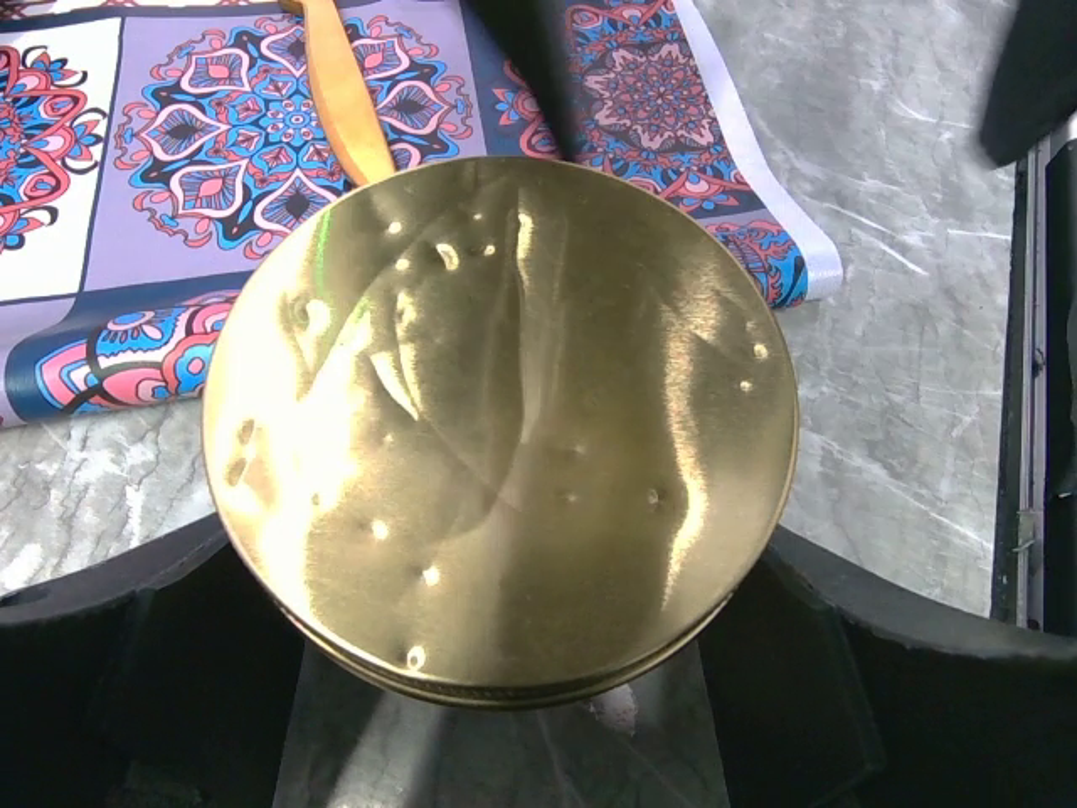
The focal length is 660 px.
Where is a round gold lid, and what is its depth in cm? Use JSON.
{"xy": [507, 421], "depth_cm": 8.7}
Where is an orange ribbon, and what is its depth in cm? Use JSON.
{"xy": [337, 101], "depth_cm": 20.4}
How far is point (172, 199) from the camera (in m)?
0.19
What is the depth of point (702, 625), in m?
0.08
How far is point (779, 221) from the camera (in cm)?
18.2
